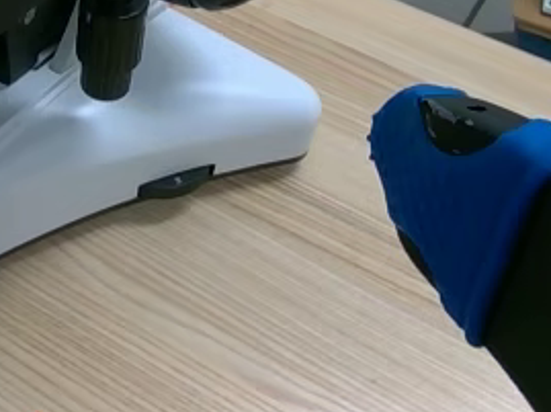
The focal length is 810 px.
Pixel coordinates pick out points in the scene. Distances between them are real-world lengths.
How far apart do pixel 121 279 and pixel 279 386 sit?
0.085 m

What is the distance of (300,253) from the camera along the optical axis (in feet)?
1.353

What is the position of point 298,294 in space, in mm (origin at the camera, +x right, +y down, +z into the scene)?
(9, 41, 396)

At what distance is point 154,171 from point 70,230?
0.050 m

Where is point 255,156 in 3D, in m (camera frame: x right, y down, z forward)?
(-0.011, -0.026, 0.422)

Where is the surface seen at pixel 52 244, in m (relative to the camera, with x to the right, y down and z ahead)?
(-0.107, 0.019, 0.379)

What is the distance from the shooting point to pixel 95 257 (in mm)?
380

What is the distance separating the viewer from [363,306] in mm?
401

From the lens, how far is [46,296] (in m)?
0.360

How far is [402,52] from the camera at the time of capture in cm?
54.5

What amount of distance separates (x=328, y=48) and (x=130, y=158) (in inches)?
8.29

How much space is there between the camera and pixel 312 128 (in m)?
0.430

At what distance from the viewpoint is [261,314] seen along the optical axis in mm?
384

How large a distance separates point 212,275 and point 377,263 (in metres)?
0.085

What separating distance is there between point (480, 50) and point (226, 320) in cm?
29.4

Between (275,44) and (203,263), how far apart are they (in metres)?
0.189

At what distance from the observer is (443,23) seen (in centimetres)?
57.9

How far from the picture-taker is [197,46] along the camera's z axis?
0.408 metres
